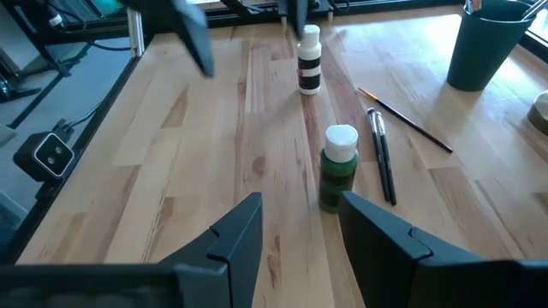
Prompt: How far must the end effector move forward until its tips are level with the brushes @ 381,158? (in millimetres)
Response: 215

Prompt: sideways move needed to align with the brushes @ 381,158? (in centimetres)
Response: right by 11.2

